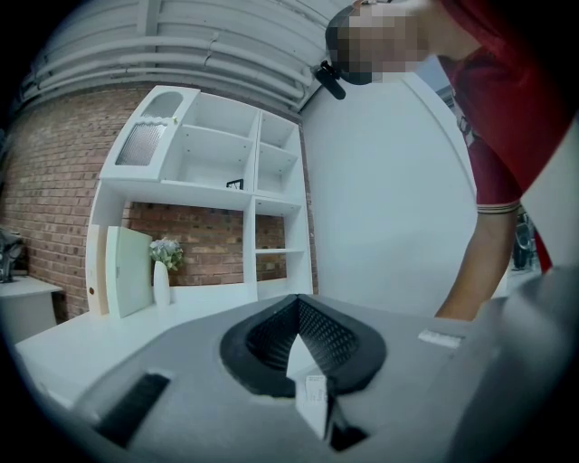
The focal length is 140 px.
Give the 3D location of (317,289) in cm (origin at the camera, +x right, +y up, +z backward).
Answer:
(21.6, -49.0, -105.4)

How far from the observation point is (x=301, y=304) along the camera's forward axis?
0.318 ft

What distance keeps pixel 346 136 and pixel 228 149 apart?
83.8 cm

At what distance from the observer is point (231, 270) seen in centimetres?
75.3

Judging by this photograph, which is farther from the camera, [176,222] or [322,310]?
[176,222]

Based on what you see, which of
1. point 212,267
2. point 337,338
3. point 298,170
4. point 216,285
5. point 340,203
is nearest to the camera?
point 337,338

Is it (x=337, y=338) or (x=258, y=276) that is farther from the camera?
(x=258, y=276)

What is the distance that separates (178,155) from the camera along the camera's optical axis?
0.535m

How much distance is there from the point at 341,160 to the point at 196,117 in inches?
42.28

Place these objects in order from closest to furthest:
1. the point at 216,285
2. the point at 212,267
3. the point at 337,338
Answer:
the point at 337,338 → the point at 216,285 → the point at 212,267

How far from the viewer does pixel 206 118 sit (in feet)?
2.263

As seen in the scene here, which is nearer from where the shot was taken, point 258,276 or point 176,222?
point 176,222

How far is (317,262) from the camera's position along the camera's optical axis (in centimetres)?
109.1

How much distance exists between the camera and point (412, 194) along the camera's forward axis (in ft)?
1.751

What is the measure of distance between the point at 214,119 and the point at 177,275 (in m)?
1.017

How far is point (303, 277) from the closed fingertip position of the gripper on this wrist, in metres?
0.619

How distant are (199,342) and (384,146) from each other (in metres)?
1.001

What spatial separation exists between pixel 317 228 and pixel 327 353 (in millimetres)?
1078

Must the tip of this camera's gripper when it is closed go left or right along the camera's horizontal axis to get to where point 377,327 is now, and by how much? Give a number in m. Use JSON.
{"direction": "right", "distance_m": 0.034}

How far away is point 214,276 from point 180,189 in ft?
1.619

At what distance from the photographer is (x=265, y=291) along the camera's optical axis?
74.8 centimetres

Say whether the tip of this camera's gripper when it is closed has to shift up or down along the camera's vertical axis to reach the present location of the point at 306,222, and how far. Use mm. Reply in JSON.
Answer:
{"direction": "up", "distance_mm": 97}

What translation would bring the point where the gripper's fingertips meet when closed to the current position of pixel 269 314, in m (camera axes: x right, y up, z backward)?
(-0.022, 0.002, 0.035)

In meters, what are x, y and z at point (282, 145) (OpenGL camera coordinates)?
(-0.072, 0.692, -1.002)

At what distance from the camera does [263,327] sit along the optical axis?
2.55 inches

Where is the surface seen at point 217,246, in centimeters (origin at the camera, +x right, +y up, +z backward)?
(-43.3, -9.5, -73.7)

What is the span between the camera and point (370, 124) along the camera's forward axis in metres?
0.697
